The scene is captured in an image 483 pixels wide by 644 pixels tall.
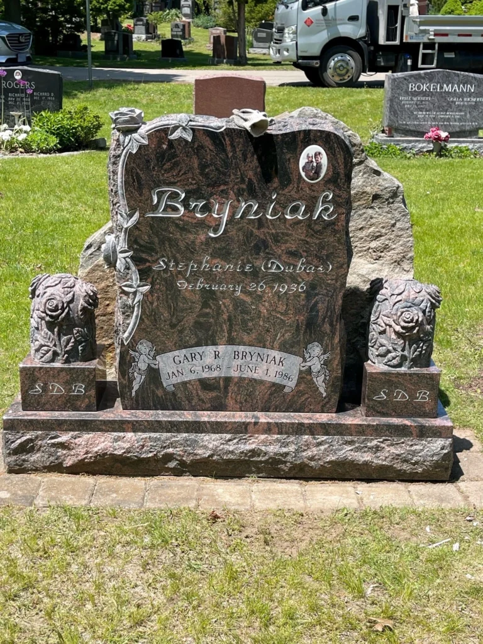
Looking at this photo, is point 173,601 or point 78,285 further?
point 78,285

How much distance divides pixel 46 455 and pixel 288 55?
57.0 feet

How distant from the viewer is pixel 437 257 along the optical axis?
25.9 ft

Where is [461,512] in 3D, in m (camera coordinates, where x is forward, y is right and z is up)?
(3.98, 1.12, -0.97)

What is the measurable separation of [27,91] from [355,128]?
20.4 ft

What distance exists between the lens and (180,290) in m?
4.10

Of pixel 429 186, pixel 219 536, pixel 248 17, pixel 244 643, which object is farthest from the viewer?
pixel 248 17

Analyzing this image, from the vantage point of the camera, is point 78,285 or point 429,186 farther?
point 429,186

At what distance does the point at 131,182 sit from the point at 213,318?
823mm

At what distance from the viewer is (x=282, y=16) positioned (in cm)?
1994

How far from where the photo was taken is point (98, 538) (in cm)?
369

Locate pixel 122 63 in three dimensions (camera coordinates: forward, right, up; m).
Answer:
(26.66, -4.04, 8.79)

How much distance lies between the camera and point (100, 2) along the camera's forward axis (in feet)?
97.6

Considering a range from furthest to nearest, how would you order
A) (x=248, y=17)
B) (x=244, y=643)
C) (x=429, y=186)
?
(x=248, y=17) > (x=429, y=186) > (x=244, y=643)

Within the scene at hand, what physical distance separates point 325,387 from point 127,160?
1586mm

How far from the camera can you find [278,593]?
11.0 ft

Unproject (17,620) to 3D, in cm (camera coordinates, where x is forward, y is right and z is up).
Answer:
(317, -90, -121)

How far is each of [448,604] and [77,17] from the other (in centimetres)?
3059

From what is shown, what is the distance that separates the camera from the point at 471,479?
4305mm

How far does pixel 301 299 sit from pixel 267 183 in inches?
24.7

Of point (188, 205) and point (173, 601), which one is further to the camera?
point (188, 205)

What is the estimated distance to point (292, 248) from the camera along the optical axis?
13.3 feet

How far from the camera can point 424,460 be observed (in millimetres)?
4223
